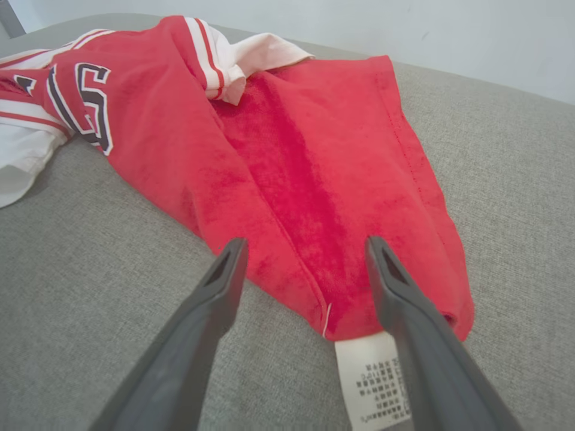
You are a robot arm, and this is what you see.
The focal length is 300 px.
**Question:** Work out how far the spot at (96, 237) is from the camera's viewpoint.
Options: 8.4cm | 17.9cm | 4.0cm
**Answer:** 17.9cm

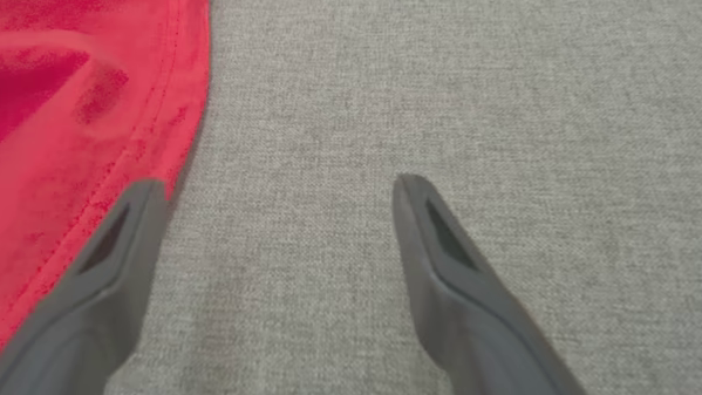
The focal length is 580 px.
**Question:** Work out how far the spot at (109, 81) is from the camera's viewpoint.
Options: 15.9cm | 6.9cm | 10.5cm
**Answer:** 15.9cm

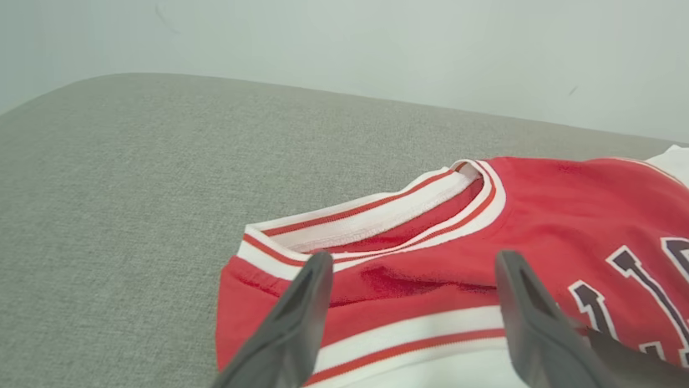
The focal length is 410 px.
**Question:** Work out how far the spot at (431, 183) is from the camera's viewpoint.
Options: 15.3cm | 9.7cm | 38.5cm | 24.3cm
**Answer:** 24.3cm

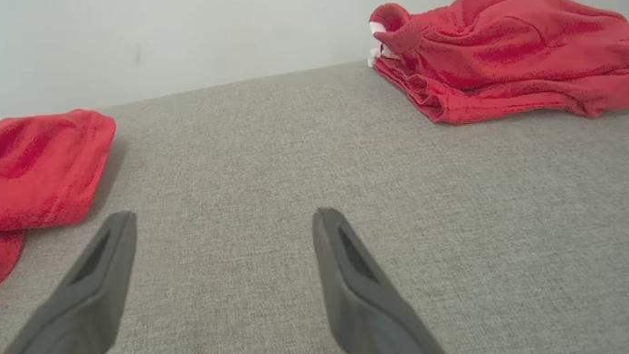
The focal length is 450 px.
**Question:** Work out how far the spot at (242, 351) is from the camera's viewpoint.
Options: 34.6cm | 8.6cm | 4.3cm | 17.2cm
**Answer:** 17.2cm

